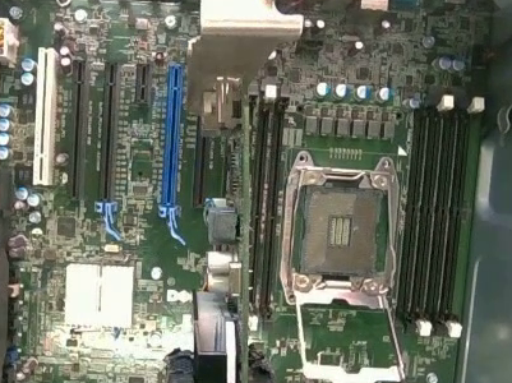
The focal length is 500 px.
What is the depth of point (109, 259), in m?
0.335
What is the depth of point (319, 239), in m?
0.336
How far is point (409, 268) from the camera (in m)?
0.339
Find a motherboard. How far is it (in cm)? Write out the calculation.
Position in the image: (123, 181)
Edge pixels: (18, 199), (470, 206)
Span in the image = sqrt((470 - 18)^2 + (206 - 199)^2) = 452 px
Physical span ≈ 30.1 cm
Distance from the camera = focal length * physical span / span in the image = 500 * 30.1 / 452 = 33.3 cm
